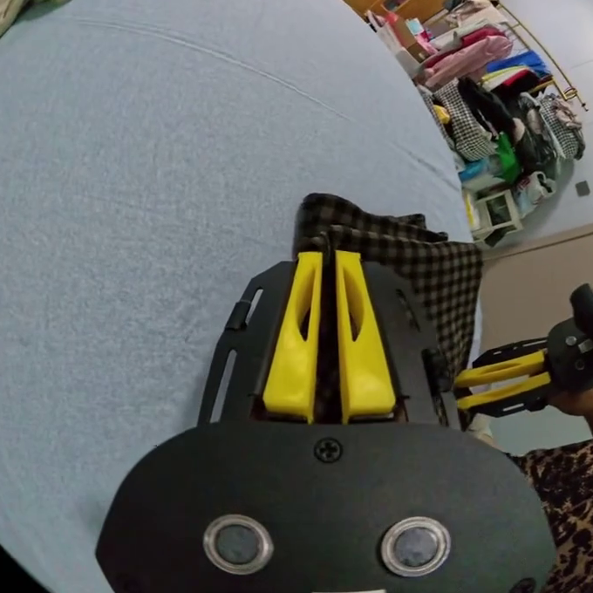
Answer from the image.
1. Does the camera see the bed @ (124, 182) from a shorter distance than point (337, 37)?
Yes
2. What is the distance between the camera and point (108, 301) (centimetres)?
14.1 cm or so.
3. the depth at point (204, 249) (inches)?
Estimated at 7.1 in.
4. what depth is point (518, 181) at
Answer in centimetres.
Roughly 123.3 cm.
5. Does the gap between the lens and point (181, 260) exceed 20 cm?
No
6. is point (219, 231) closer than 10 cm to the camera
No
